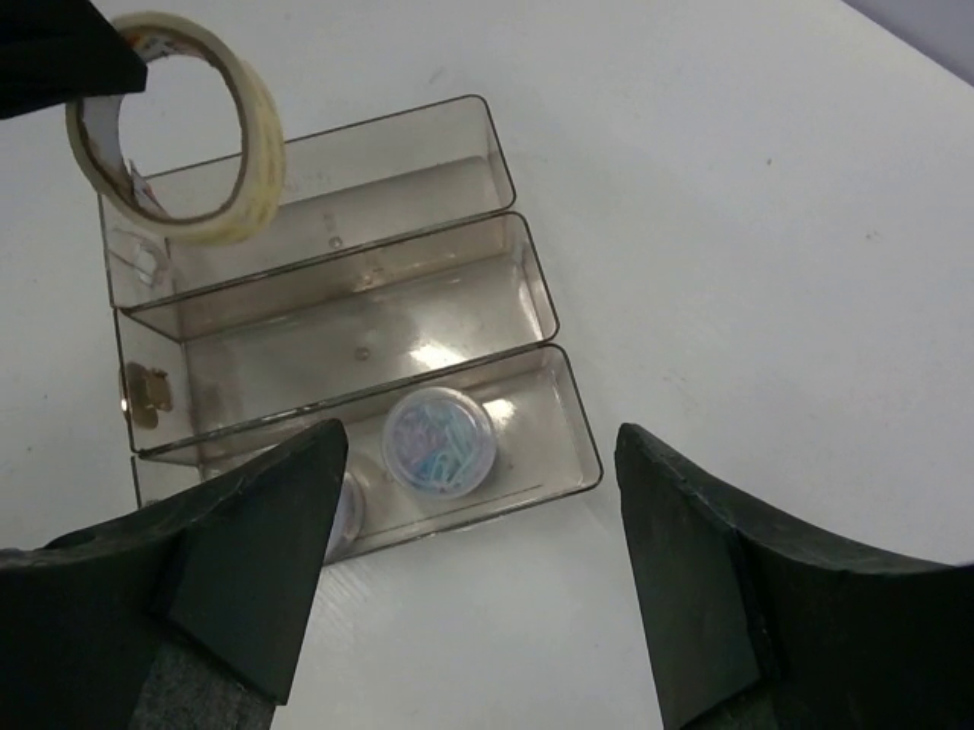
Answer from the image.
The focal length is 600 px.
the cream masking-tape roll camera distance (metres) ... 0.22
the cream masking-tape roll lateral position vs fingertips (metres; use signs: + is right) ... -0.12
